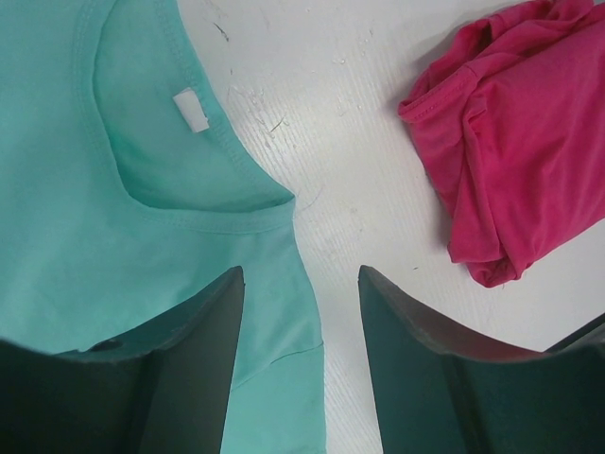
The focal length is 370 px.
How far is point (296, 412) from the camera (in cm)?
33.5
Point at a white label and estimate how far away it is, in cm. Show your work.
Position in the image: (187, 101)
Edges: (182, 92), (201, 130)
Span in pixels = sqrt((201 - 182)^2 + (130 - 92)^2) = 42 px
Actual span ≈ 2.6 cm
Distance = focal length * actual span / span in pixels = 370 * 2.6 / 42 = 22.9 cm
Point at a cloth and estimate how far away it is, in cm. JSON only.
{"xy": [505, 113], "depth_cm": 25.8}
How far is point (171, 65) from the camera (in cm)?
23.4
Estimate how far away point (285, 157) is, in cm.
27.1
